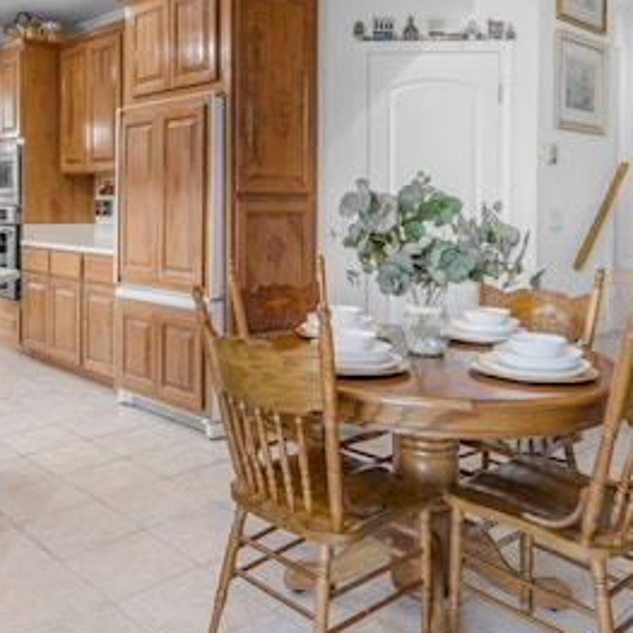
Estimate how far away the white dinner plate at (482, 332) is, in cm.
243.4
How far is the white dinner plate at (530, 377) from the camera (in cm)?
192.9
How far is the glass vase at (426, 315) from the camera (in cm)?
229.9
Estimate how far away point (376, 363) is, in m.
1.96
